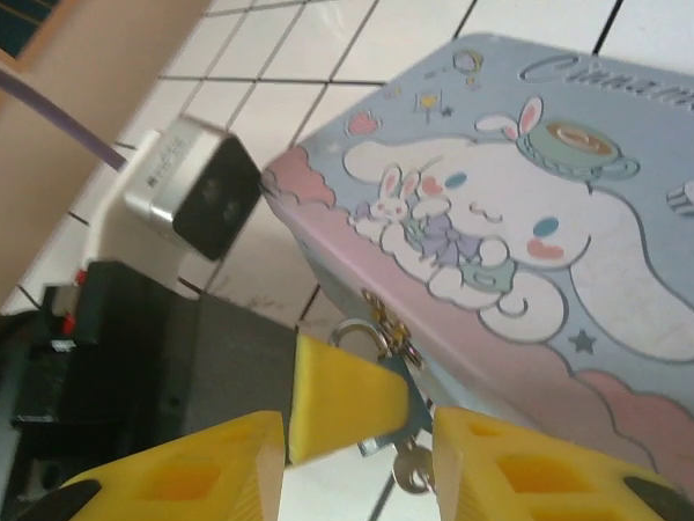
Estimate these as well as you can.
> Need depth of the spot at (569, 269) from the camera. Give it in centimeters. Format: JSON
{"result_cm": 11.8}
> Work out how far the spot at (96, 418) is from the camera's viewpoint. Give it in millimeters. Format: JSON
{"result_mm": 121}
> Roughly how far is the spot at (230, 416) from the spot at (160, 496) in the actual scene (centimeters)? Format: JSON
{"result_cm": 5.4}
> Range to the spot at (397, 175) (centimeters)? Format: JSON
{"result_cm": 16.0}
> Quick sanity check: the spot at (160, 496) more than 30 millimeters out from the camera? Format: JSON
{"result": true}
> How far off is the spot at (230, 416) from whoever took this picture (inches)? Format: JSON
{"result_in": 4.9}
